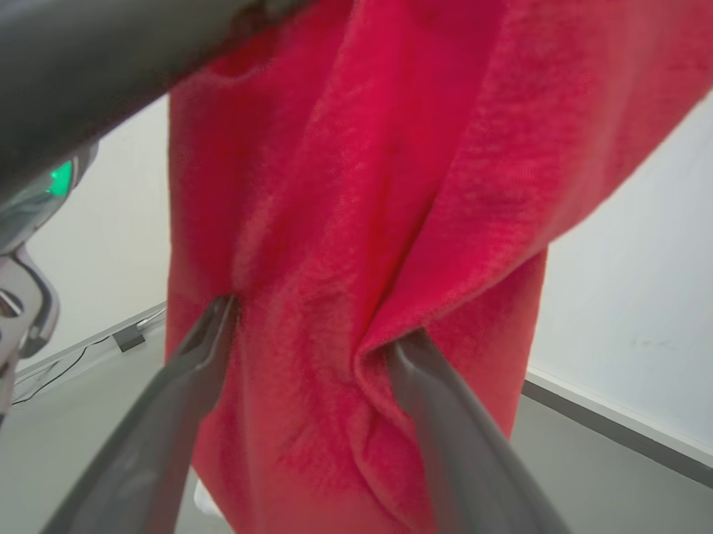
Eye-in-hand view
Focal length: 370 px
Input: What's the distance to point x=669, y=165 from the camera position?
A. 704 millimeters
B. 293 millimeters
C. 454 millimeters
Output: C.
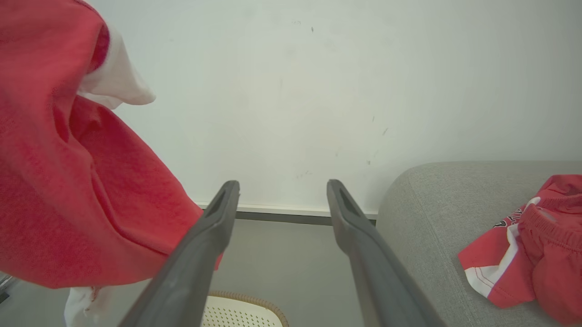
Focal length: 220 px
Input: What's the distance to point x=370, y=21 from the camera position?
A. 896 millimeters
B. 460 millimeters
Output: B.
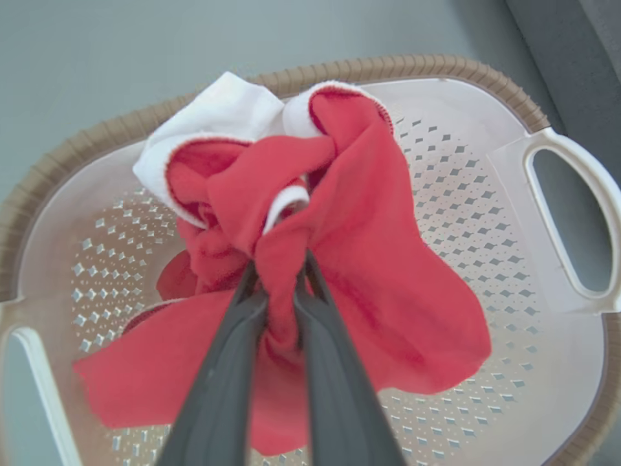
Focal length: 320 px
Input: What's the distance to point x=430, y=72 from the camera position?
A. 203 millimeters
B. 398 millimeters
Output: A.
